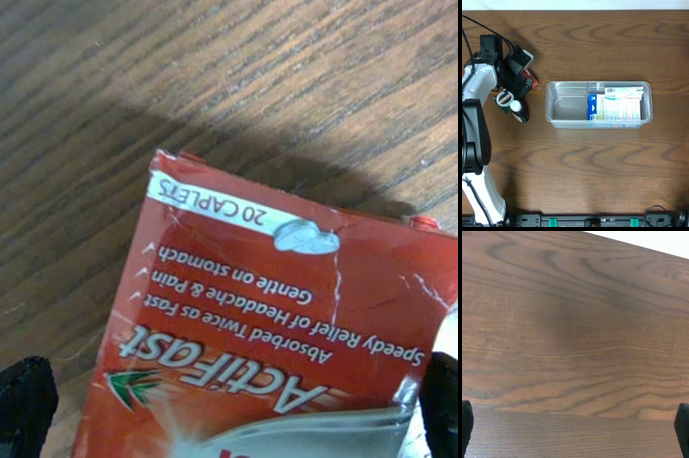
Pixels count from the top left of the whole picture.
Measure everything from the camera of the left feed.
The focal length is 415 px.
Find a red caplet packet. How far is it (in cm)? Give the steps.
Pixel: (287, 317)
Edges: (115, 301), (421, 384)
Apparent size = √((421 − 115)² + (384 − 301)²) = 317 px
Actual size ≈ 6.4 cm
Distance = focal length × actual size ÷ apparent size = 415 × 6.4 ÷ 317 = 8.4 cm
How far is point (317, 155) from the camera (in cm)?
11.6
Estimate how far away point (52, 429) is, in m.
0.123
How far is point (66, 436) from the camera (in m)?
0.123
